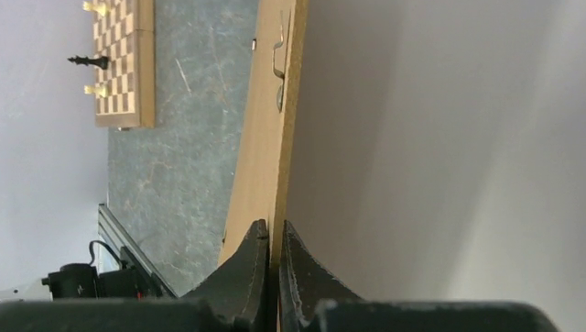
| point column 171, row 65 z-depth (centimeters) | 55 |
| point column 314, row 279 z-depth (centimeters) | 9 |
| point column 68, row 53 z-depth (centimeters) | 80 |
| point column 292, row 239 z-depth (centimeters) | 12 |
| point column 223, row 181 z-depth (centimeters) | 45 |
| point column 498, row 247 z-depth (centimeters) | 22 |
